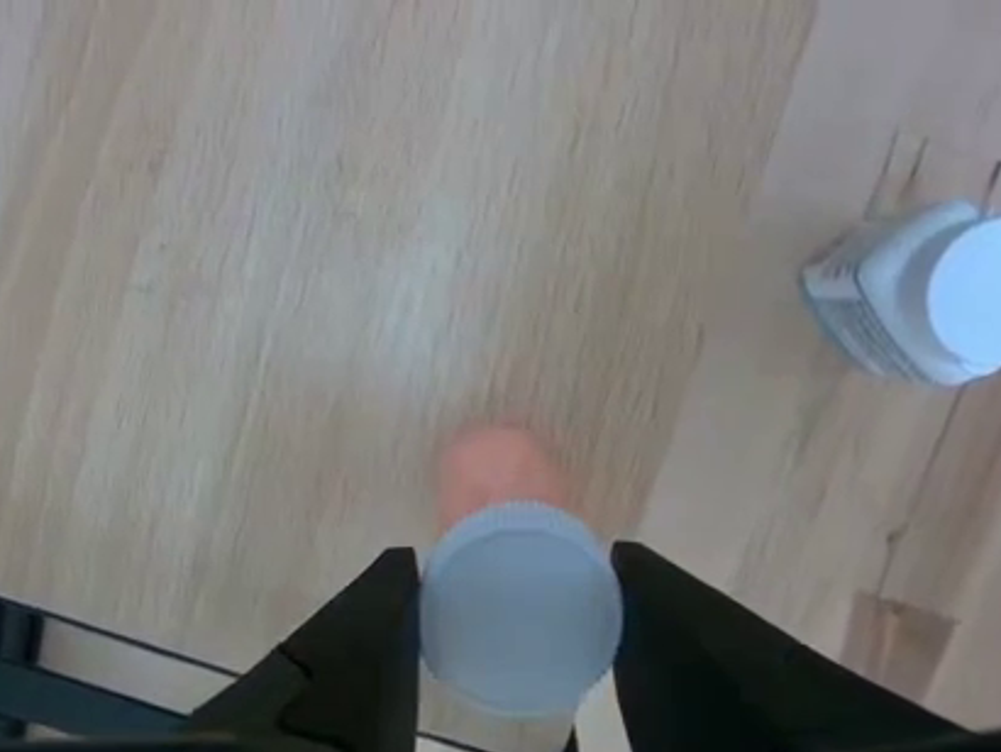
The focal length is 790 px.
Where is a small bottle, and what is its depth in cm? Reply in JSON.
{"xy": [946, 291], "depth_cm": 20.5}
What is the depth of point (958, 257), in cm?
20.3
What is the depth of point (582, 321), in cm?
15.4
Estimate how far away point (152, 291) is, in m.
0.162
